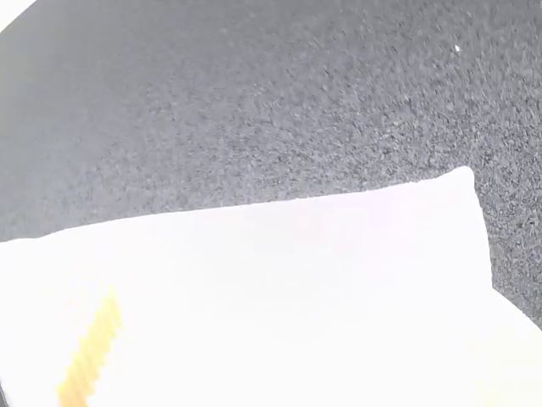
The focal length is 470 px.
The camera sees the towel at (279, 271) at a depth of 25 cm.
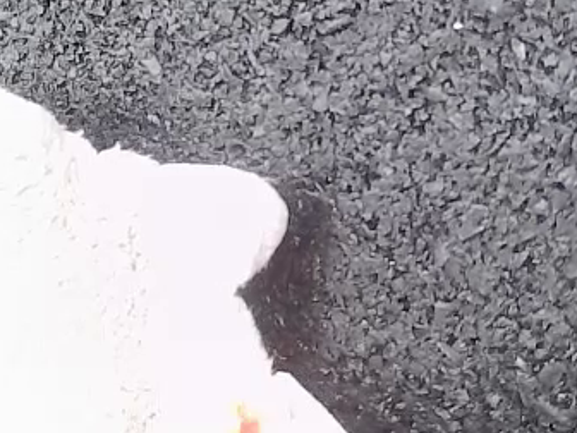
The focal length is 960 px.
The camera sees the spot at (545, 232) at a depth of 9 cm.
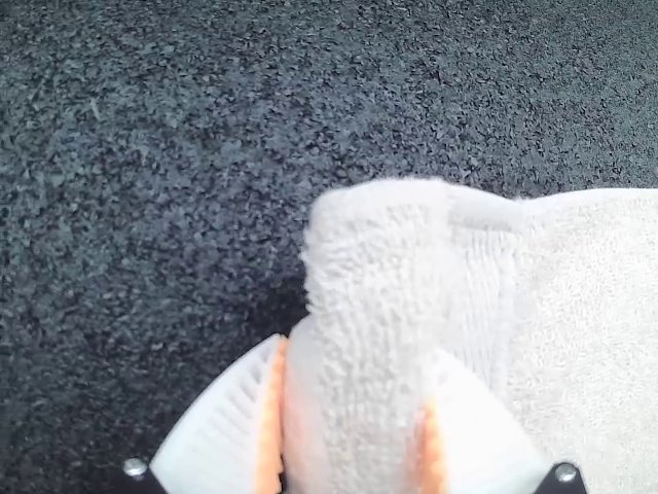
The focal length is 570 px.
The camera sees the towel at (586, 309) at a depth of 15 cm.
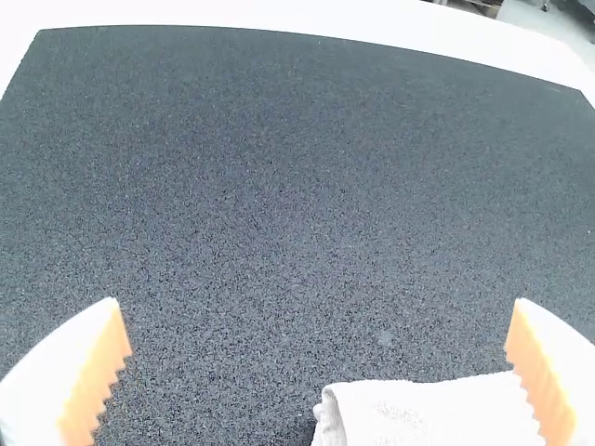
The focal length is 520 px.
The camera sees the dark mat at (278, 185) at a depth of 49 cm.
